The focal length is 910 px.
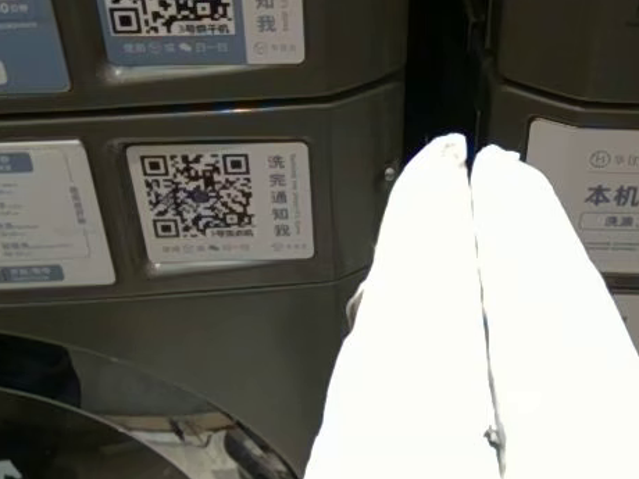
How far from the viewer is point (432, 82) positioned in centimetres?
53.5

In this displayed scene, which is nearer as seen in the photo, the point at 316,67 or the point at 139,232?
the point at 316,67

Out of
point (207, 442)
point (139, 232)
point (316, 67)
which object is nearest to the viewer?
point (316, 67)

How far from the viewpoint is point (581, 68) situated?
46.2cm

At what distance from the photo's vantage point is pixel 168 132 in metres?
0.495

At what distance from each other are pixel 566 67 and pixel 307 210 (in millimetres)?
168

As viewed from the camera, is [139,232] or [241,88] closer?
[241,88]

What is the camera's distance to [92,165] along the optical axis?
50.8 centimetres

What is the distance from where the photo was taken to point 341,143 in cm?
50.7

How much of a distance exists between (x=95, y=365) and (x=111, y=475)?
5.00 inches

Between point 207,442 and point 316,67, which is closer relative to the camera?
point 316,67

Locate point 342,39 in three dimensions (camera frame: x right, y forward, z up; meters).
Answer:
(0.012, 0.467, 0.103)

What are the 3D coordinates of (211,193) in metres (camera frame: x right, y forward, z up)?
(-0.061, 0.524, 0.026)

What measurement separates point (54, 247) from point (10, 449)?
0.754 ft

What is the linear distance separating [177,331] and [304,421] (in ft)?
0.415

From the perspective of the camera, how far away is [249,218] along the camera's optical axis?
53.6cm

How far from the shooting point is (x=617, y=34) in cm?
44.6

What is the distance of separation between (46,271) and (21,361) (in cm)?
10.6

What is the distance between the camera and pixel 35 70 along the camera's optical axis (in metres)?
0.464

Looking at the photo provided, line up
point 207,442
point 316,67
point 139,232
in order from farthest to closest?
point 207,442 → point 139,232 → point 316,67

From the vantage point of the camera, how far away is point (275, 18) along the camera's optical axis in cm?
45.4

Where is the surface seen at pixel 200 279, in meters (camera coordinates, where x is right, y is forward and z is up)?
(-0.072, 0.565, -0.024)

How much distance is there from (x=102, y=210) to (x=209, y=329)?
0.366 ft
